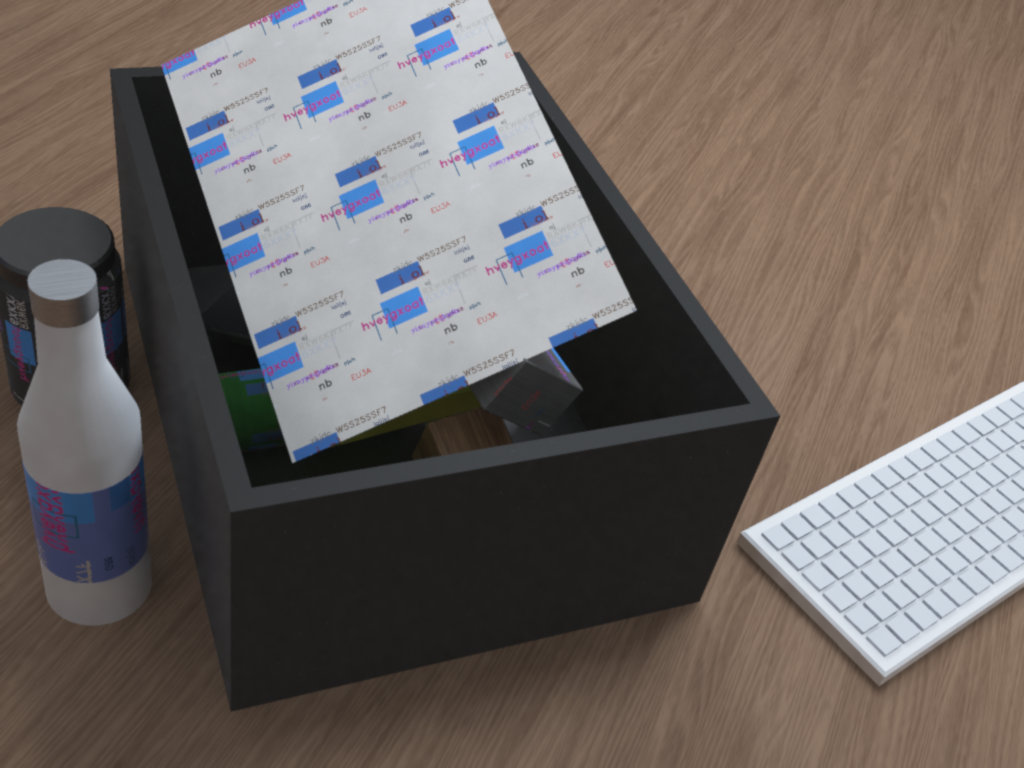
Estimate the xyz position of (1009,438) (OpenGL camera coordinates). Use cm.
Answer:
(37.9, -4.1, -91.5)

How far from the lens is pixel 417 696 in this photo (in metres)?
0.692

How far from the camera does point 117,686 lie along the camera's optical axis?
0.667 meters

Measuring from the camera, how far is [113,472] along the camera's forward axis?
0.617m

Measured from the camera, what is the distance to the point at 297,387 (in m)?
0.689

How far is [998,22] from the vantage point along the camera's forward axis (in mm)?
1536

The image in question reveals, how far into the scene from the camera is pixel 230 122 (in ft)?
2.496

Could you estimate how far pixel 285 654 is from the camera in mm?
647

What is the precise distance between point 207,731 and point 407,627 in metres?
0.121

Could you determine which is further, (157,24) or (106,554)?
(157,24)

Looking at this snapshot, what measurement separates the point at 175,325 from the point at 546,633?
11.23 inches

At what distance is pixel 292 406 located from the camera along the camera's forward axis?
2.249 feet

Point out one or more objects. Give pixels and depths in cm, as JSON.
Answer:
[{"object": "bottle", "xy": [83, 457], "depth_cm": 60.0}]

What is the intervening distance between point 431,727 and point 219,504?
191 mm

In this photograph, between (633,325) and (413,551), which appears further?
(633,325)

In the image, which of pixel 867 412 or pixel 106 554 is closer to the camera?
pixel 106 554

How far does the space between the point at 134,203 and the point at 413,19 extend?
0.215 metres

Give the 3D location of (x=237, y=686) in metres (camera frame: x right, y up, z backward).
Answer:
(-0.149, -0.164, -0.651)
